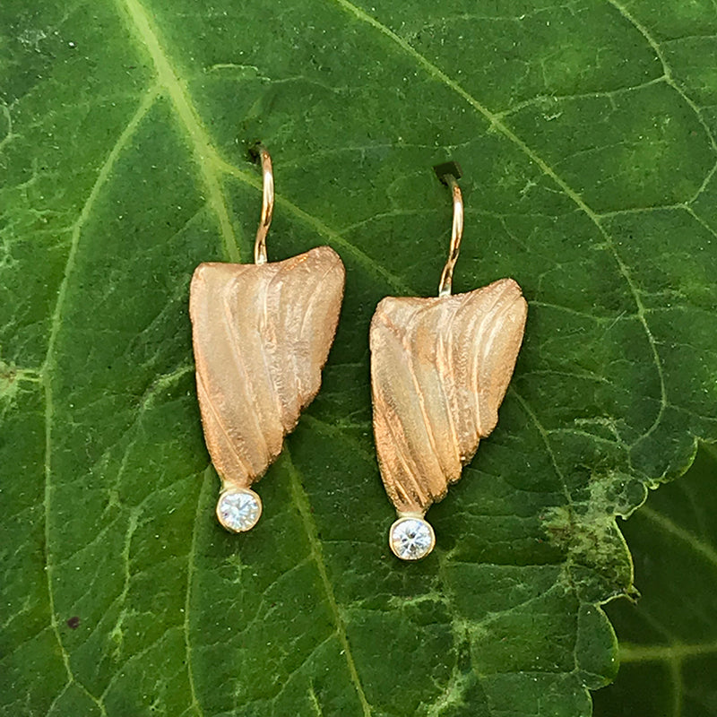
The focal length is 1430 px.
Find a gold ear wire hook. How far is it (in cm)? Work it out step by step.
Position in the image: (456, 232)
Edge pixels: (449, 295), (453, 162)
Apparent span = sqrt((453 - 449)^2 + (295 - 162)^2) = 133 px
Physical span: about 1.2 cm
Distance = focal length * physical span / apparent span = 1430 * 1.2 / 133 = 12.9 cm
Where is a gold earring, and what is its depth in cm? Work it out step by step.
Position in the image: (437, 385)
Edge pixels: (402, 557), (459, 168)
Apparent span = sqrt((459 - 402)^2 + (557 - 168)^2) = 393 px
Physical span: about 3.6 cm
Distance = focal length * physical span / apparent span = 1430 * 3.6 / 393 = 13.1 cm
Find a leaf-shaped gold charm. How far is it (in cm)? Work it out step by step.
Position in the image: (259, 354)
Edge pixels: (227, 526), (286, 260)
Apparent span = sqrt((286 - 227)^2 + (526 - 260)^2) = 272 px
Physical span: about 2.4 cm
Distance = focal length * physical span / apparent span = 1430 * 2.4 / 272 = 12.6 cm
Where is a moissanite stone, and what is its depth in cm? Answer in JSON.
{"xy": [238, 509], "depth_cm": 12.6}
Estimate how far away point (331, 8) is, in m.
0.127
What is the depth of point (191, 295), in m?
0.126
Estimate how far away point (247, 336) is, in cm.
12.8
